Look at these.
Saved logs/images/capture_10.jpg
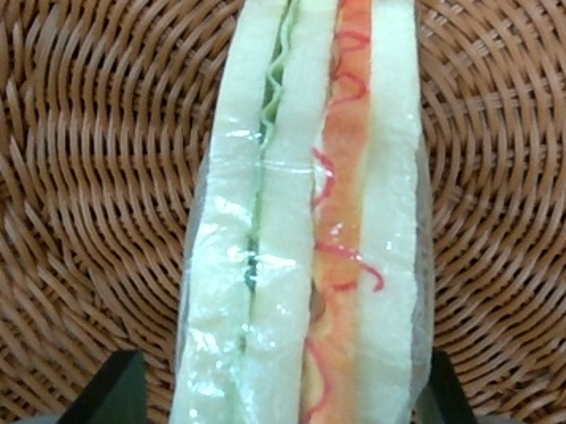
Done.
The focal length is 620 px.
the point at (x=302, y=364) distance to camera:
126 millimetres
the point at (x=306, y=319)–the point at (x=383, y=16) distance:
81 millimetres
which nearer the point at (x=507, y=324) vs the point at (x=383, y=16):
the point at (x=383, y=16)
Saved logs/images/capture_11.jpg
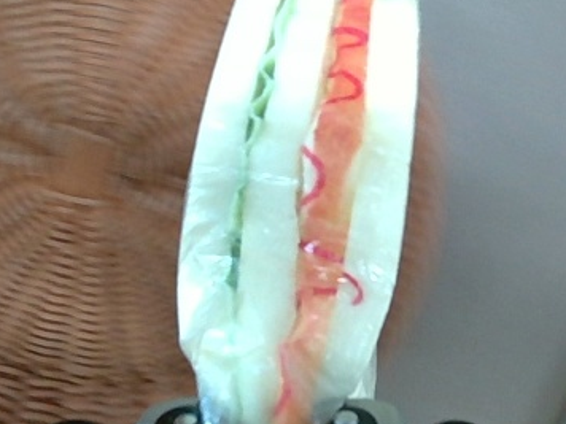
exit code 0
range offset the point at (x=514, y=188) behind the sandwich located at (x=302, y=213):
157 millimetres
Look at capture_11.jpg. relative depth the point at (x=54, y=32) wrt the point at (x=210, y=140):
134 millimetres
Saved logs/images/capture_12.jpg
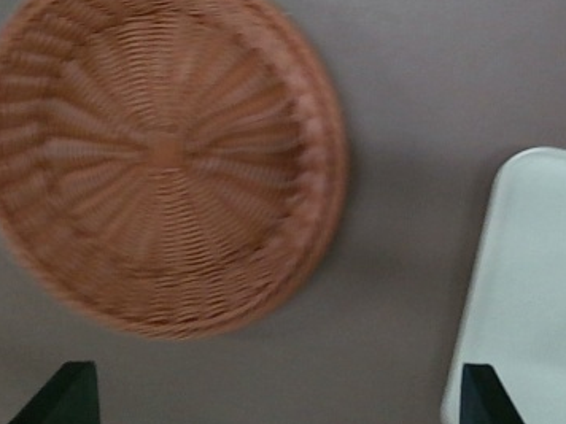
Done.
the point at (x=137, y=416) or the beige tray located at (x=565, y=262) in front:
the beige tray located at (x=565, y=262)
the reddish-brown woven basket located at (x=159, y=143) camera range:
511 millimetres
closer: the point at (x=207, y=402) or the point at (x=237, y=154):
the point at (x=237, y=154)
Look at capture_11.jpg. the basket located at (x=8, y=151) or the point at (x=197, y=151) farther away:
the basket located at (x=8, y=151)
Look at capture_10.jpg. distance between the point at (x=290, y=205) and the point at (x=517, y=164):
95 millimetres
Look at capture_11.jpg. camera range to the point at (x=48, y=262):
298 millimetres
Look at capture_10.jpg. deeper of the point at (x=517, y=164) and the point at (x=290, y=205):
the point at (x=517, y=164)
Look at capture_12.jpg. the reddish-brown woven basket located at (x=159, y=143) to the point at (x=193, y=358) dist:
196 millimetres
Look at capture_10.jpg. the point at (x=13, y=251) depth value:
226 millimetres
